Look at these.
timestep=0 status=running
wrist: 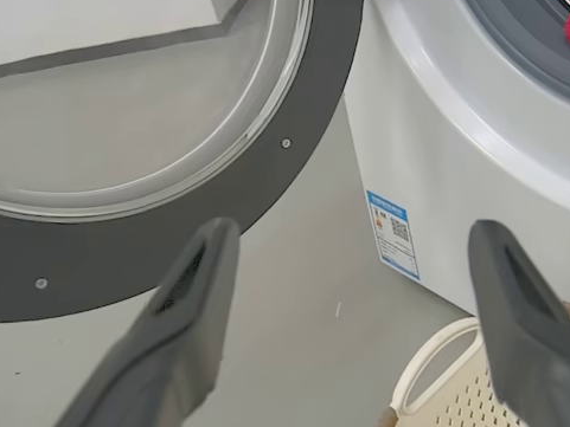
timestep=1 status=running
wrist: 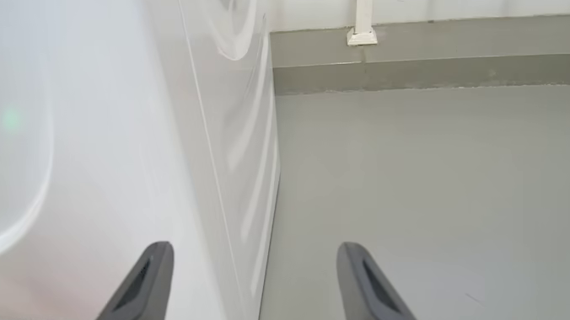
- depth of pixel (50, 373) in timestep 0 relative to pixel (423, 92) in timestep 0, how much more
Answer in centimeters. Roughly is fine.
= 25
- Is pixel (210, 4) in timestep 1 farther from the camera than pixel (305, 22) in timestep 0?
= no
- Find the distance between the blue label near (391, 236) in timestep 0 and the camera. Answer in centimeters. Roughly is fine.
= 67
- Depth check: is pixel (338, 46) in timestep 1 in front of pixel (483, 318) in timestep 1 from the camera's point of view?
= no
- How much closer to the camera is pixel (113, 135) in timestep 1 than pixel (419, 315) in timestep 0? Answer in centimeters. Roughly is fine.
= 43
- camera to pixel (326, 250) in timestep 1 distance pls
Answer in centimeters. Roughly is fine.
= 59
